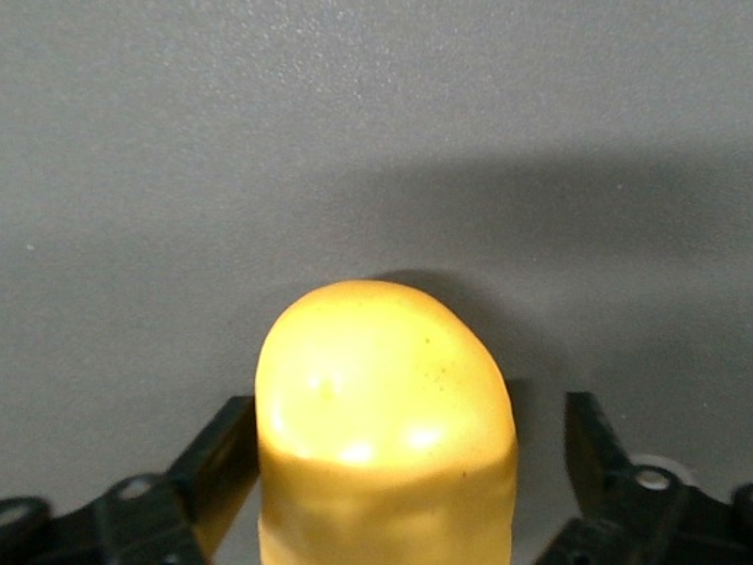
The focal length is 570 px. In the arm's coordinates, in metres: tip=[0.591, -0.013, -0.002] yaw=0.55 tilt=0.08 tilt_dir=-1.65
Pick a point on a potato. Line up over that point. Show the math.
Potato: pixel (383, 428)
Going straight down, the gripper lands at: (414, 435)
Gap right in the image ≈ -0.001 m
Gap up in the image ≈ 0.027 m
Image right, in the arm's axes = (cos(yaw), sin(yaw)) = (cos(0.55), sin(0.55)) = (0.853, 0.523)
Image up, in the arm's axes = (-sin(yaw), cos(yaw)) = (-0.523, 0.853)
Move = gap right · image right + gap up · image up = -0.001 · (0.853, 0.523) + 0.027 · (-0.523, 0.853) = (-0.015, 0.023) m
Target = tip + move = (0.591, -0.013) + (-0.015, 0.023) = (0.576, 0.010) m
Distance to move = √((-0.015)² + 0.023²) = 0.027 m
Already lined up (within 0.02 m)? 0.027 ≥ 0.02, so no
